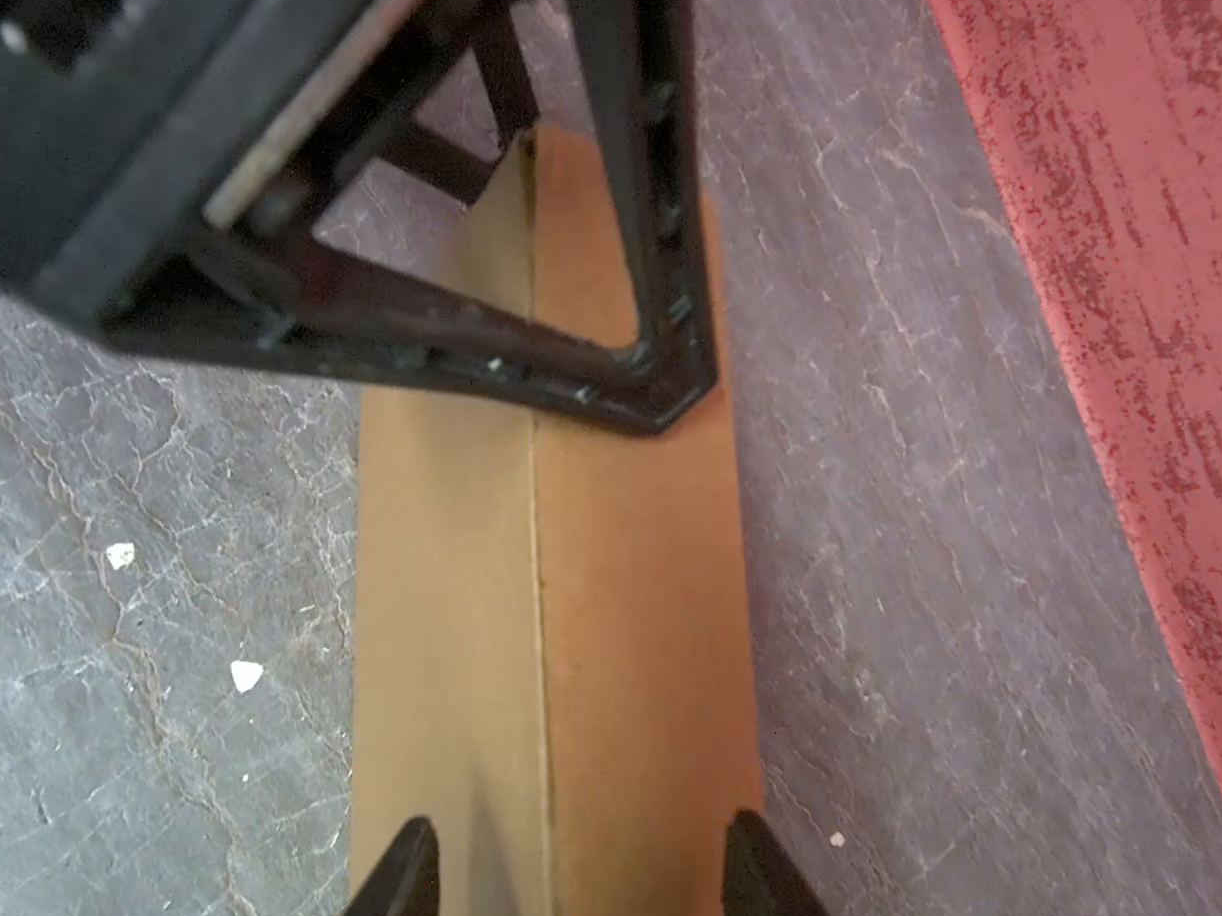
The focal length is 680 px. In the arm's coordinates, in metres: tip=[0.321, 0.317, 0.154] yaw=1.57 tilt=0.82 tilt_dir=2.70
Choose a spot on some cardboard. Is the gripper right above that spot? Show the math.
Cardboard: at (554, 620)
Where the gripper would land: (564, 856)
Offset right in the picture ≈ -0.004 m
Offset up in the picture ≈ 0.030 m
Picture right, in the arm's axes = (cos(yaw), sin(yaw)) = (cos(1.57), sin(1.57)) = (0.001, 1.000)
Picture up, in the arm's axes = (-sin(yaw), cos(yaw)) = (-1.000, 0.001)
Move = offset right * picture right + offset up * picture up = -0.004 * (0.001, 1.000) + 0.030 * (-1.000, 0.001) = (-0.030, -0.004) m
Target = tip + move = (0.321, 0.317) + (-0.030, -0.004) = (0.291, 0.313) m
Distance to move = sqrt((-0.030)^2 + (-0.004)^2) = 0.030 m
Lined up (within 0.02 m)? 0.030 >= 0.02, so no
